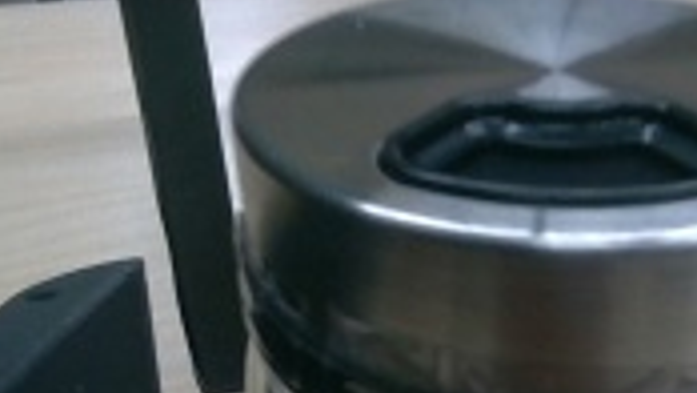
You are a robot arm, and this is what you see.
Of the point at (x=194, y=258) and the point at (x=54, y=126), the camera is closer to the point at (x=194, y=258).
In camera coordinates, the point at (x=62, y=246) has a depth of 26 centimeters.
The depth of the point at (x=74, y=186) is 29 centimeters.
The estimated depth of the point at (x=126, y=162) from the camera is 30 centimeters.
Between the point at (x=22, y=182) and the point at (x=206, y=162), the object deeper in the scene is the point at (x=22, y=182).
